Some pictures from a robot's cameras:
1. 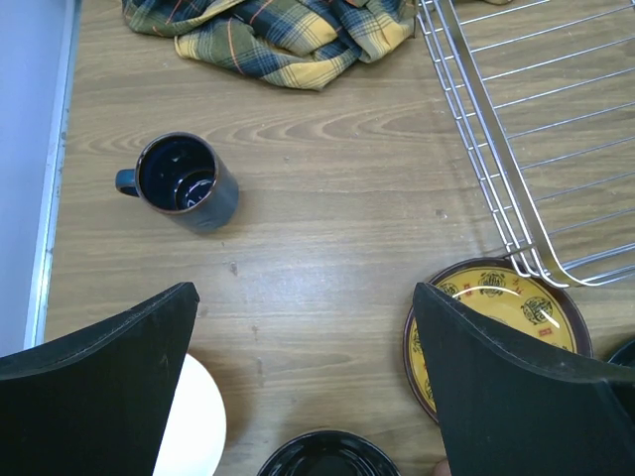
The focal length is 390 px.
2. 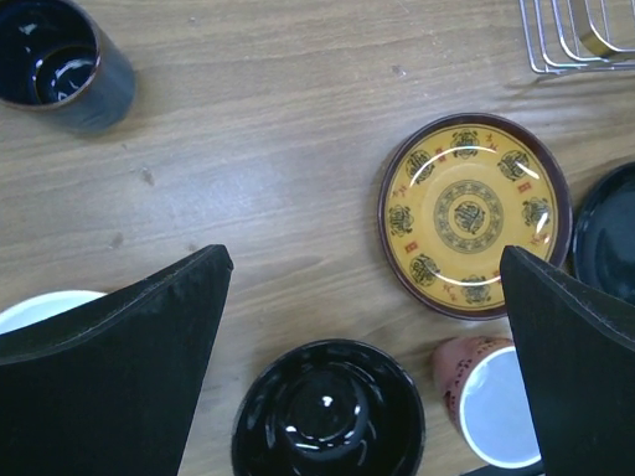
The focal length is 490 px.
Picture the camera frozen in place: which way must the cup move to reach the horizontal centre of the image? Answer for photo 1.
right

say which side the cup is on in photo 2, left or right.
right

